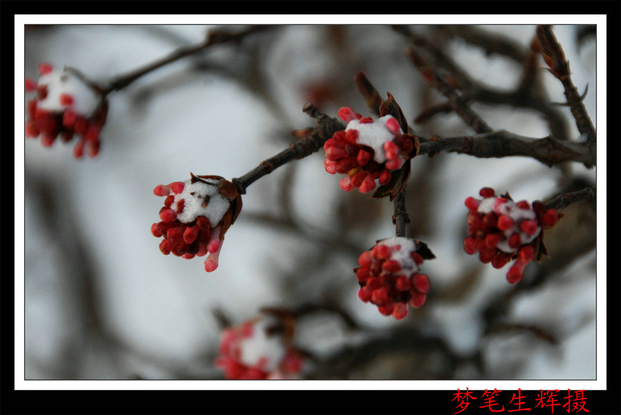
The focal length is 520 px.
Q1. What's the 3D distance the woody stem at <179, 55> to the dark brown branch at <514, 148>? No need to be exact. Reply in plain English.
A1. Around 11 centimetres.

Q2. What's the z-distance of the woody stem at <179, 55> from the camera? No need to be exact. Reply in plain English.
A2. Depth: 18 centimetres.

